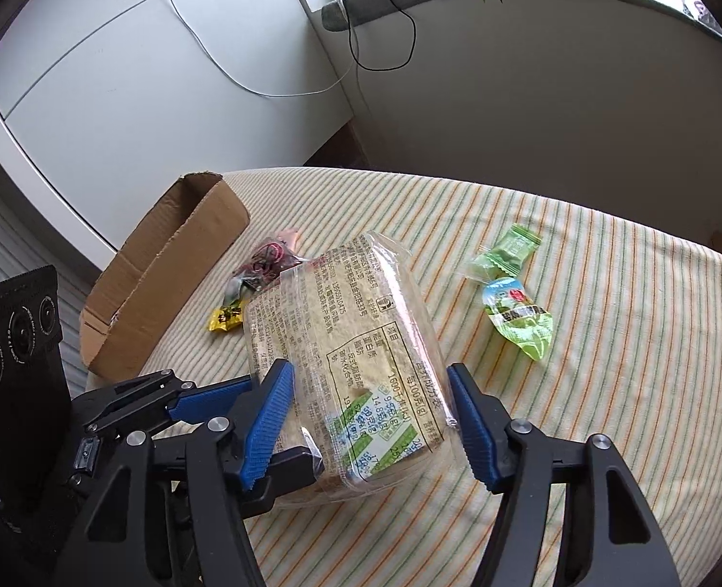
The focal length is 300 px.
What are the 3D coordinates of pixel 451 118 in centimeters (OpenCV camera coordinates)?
(19.0, -37.1, 53.0)

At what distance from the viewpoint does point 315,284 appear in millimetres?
135

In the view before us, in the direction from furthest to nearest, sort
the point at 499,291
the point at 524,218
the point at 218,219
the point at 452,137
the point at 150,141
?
the point at 452,137
the point at 150,141
the point at 218,219
the point at 524,218
the point at 499,291

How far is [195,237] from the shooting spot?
0.850 feet

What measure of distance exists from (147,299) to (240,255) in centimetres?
10.9

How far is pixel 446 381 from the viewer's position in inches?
4.04

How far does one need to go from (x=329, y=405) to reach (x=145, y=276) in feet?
0.77

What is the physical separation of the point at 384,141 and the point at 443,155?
0.536ft

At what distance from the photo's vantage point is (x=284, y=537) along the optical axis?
0.13 metres

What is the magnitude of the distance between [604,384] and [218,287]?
0.32 metres

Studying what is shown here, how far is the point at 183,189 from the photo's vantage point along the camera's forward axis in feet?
1.19

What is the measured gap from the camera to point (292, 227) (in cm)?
27.2

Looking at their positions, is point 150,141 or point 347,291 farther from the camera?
point 150,141

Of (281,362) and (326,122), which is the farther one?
(326,122)

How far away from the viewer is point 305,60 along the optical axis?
503 millimetres

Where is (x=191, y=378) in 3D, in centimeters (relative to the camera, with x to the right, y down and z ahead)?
(-14.6, 7.3, 21.7)

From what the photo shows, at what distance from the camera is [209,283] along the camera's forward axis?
0.921ft

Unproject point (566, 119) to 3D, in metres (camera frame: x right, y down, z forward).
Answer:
(0.373, -0.318, 0.372)

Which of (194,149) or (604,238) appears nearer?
(604,238)

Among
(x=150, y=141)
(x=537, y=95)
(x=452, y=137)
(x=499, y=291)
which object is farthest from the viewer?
(x=452, y=137)

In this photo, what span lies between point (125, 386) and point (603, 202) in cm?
76.8

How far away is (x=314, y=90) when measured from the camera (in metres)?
0.56

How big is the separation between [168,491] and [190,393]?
7.4 cm
